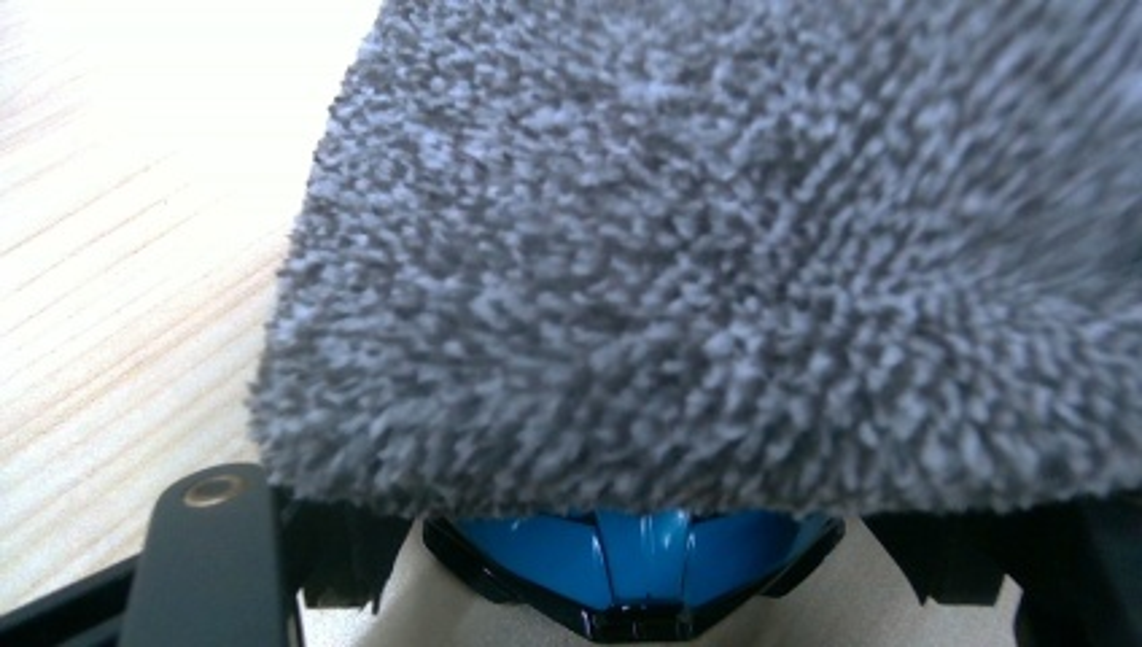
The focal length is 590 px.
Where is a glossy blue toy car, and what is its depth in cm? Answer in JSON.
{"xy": [636, 578], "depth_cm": 7.2}
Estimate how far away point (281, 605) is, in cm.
5.1
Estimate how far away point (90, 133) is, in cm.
14.5
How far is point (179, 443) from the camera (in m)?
0.105
